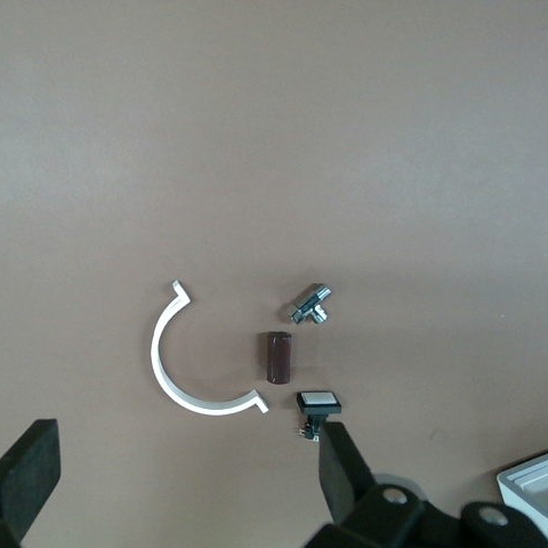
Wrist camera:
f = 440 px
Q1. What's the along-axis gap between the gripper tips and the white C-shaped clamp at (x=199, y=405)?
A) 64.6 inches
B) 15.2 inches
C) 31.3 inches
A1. B

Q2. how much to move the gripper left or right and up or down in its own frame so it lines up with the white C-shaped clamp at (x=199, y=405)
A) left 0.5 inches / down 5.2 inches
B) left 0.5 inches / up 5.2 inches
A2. A

